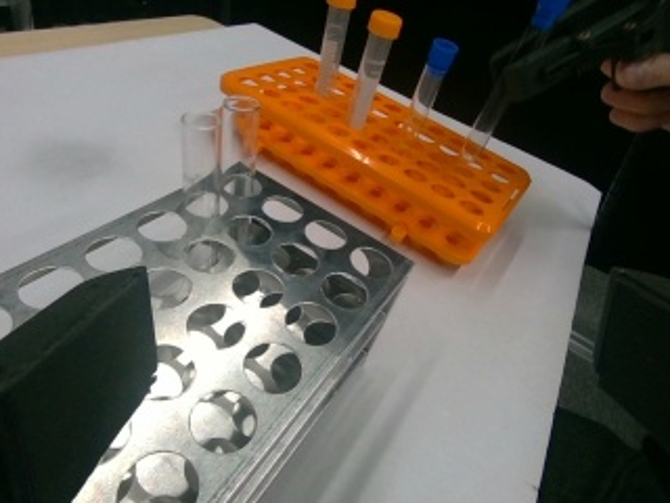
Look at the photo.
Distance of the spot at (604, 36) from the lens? ~26.0 cm.
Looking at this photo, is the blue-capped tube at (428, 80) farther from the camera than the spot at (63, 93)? No.
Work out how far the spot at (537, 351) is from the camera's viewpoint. ~29.1 cm.
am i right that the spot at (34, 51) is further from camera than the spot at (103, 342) Yes.
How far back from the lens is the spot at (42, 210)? ~26.6 cm.
